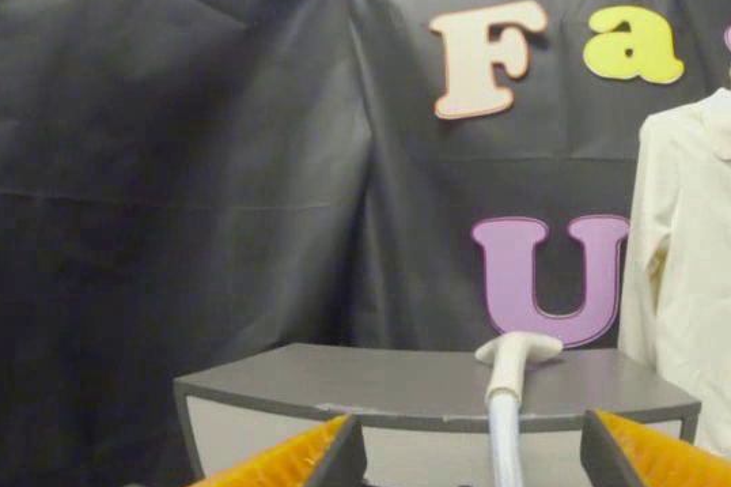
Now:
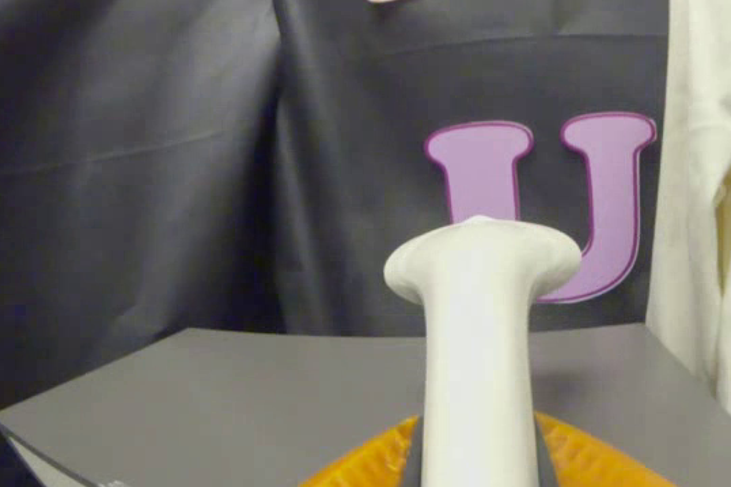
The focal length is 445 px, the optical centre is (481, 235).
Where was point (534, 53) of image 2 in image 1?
[552, 168]
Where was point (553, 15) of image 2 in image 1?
[568, 142]
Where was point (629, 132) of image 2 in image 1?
[614, 229]
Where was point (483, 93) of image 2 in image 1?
[514, 195]
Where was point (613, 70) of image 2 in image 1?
[608, 183]
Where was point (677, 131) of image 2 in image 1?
[635, 230]
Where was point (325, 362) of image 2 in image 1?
[417, 359]
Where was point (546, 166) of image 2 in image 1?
[556, 250]
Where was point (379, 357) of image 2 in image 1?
[452, 357]
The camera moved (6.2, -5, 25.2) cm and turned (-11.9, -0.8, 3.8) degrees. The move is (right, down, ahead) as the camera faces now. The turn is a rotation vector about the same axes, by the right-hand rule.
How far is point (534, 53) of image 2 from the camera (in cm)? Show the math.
Match in image 1: (552, 168)
Lens distortion: too large to triangulate
Estimated depth: about 56.8 cm
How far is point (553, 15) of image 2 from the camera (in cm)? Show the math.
Match in image 1: (568, 142)
Lens distortion: too large to triangulate
Estimated depth: about 55.4 cm
